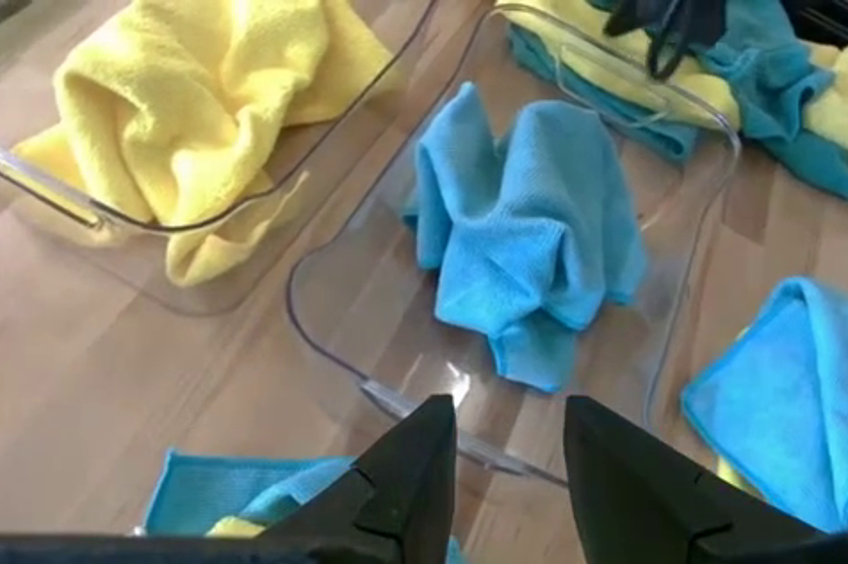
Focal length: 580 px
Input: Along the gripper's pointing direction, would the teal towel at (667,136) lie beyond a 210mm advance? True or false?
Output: true
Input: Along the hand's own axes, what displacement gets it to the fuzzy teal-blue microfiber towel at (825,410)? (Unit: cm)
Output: Move 19.7cm right, 10.3cm down and 19.8cm forward.
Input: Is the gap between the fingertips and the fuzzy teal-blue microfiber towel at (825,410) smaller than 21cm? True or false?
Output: false
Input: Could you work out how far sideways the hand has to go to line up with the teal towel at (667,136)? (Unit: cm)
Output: Roughly 14.9cm right.
